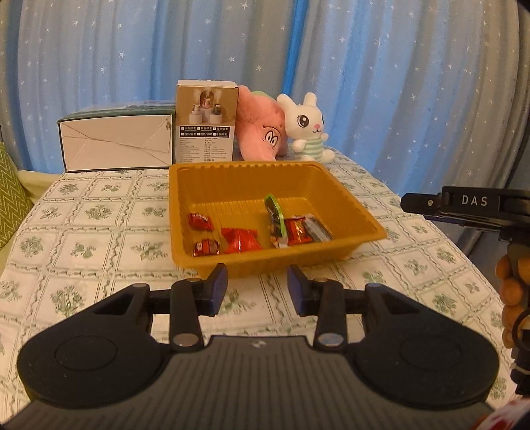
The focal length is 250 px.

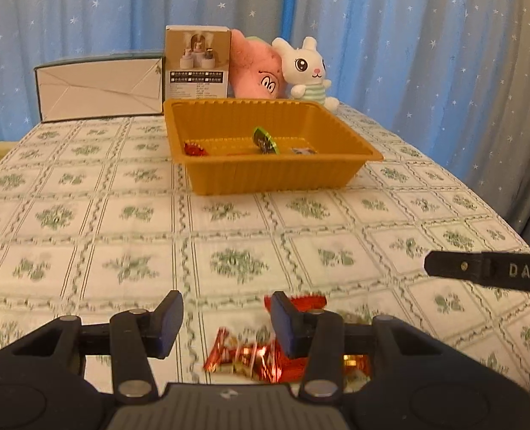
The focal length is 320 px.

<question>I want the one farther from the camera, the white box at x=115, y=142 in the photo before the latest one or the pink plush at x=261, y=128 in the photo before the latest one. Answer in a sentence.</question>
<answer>The pink plush is further away.</answer>
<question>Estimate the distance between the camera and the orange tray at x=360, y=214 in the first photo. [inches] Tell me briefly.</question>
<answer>Maybe 13.4 inches.</answer>
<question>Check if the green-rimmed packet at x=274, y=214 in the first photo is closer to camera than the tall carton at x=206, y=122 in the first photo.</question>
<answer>Yes</answer>
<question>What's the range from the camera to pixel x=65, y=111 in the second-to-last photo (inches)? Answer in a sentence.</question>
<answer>It's roughly 28.3 inches from the lens.</answer>
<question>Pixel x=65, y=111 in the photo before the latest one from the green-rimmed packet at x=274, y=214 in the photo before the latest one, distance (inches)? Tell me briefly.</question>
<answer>Close to 38.3 inches.</answer>
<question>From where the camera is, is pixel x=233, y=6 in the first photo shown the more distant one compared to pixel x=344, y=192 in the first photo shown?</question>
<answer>Yes</answer>
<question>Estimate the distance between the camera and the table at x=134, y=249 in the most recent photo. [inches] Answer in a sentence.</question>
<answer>It's about 11.2 inches away.</answer>
